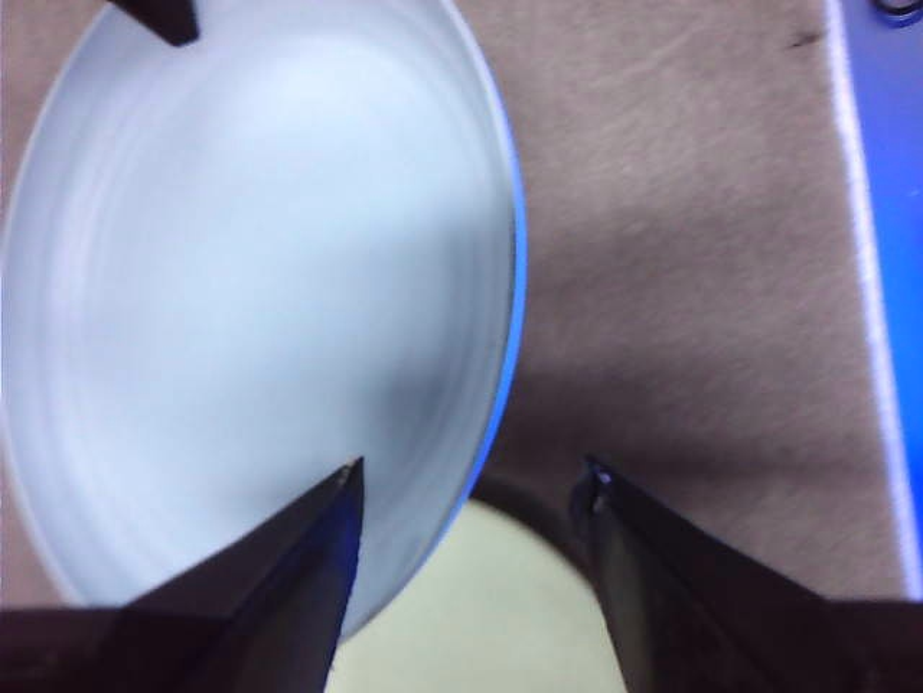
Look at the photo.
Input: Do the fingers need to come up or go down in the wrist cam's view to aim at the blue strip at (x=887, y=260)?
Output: Up.
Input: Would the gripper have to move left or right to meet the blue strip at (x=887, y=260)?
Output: Right.
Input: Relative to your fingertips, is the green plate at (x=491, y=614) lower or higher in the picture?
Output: Lower.
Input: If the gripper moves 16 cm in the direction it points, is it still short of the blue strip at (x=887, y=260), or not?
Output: No.
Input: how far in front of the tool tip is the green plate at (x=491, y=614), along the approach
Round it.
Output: 12 cm.
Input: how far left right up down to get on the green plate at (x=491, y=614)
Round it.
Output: Right: 1 cm, then down: 14 cm.
